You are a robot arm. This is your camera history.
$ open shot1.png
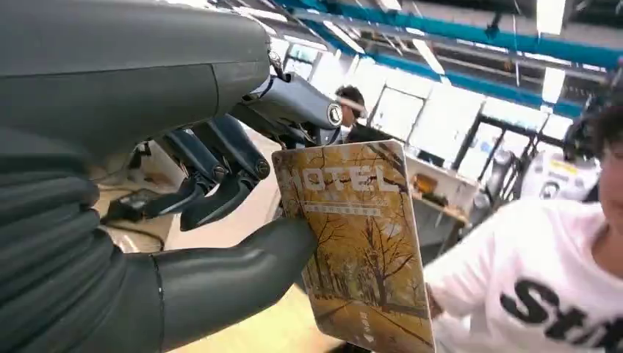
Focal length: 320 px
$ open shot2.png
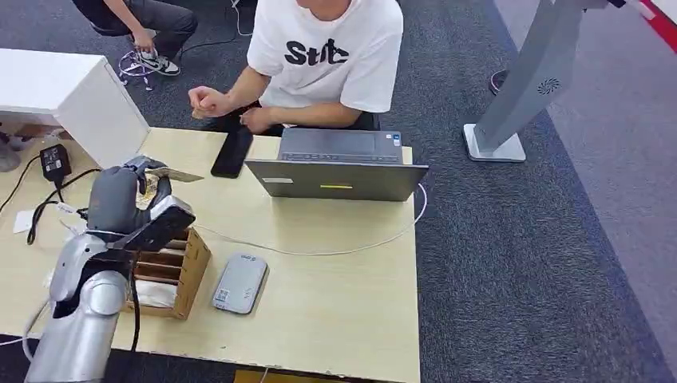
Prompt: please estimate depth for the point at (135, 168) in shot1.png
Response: The depth is 0.8 m.

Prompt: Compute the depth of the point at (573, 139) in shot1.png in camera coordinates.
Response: Depth: 1.4 m.

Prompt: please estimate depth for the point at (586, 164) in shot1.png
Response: I'd estimate 1.3 m.

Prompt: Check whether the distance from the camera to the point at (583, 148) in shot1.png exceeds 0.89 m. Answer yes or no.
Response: yes

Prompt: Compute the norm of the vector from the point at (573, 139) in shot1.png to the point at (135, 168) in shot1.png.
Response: My estimate is 1.7 m.

